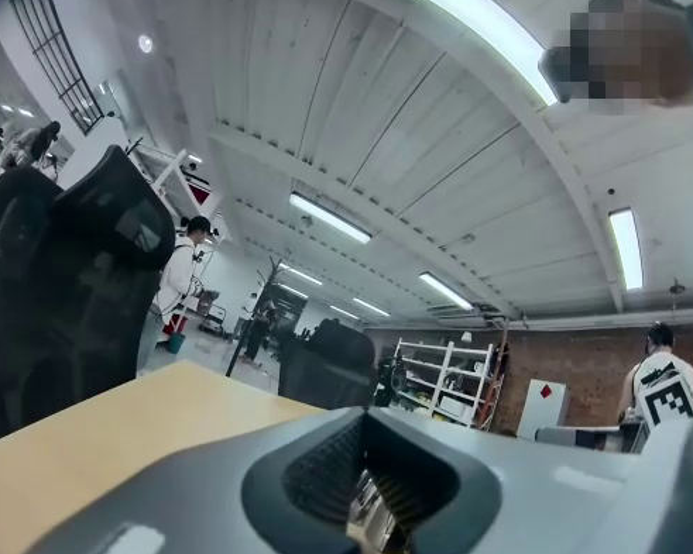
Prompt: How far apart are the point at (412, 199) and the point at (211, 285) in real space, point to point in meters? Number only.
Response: 3.16

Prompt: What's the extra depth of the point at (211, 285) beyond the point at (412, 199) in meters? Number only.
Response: 1.55

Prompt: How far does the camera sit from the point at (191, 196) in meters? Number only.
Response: 1.33

